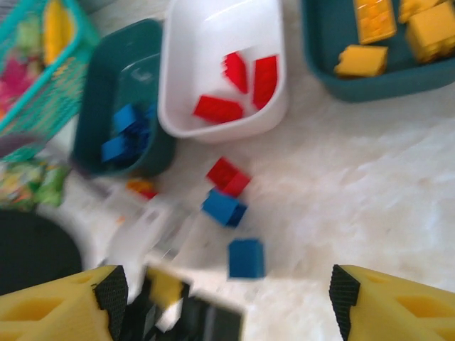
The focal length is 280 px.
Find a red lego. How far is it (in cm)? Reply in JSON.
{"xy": [229, 180], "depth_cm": 31.8}
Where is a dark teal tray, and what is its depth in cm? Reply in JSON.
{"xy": [329, 26], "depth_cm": 34.8}
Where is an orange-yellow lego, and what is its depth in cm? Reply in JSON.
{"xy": [359, 60], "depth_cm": 29.0}
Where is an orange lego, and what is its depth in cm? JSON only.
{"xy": [375, 17], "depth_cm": 30.4}
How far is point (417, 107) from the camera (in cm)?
28.6
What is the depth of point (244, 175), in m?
0.327
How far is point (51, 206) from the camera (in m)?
0.517
